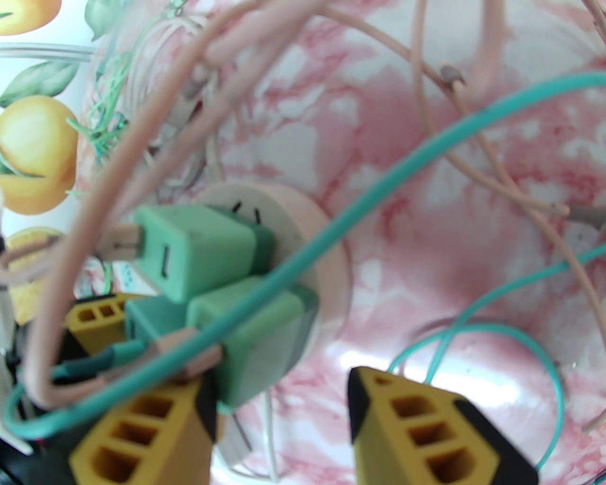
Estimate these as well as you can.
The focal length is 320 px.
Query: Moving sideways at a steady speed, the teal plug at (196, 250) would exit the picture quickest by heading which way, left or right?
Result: Left
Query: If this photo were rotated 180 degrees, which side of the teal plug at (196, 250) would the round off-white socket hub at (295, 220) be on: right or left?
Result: Left
